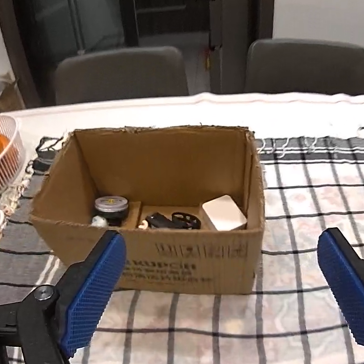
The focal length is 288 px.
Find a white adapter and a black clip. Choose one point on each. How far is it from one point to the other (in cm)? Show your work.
White adapter: pixel (223, 213), depth ≈ 38.2 cm
Black clip: pixel (173, 221), depth ≈ 39.9 cm
Offset across the image ≈ 7.2 cm
Depth offset = 39.9 - 38.2 = 1.7 cm
Straight-line distance = √(offset across the image² + depth offset²) = √(7.2² + 1.7²) = 7.4 cm
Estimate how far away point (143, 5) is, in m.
2.995
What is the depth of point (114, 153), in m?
0.361
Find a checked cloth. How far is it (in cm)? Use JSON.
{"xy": [333, 207], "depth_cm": 42.9}
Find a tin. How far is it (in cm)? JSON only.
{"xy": [111, 206], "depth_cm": 37.6}
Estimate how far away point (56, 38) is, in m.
1.429
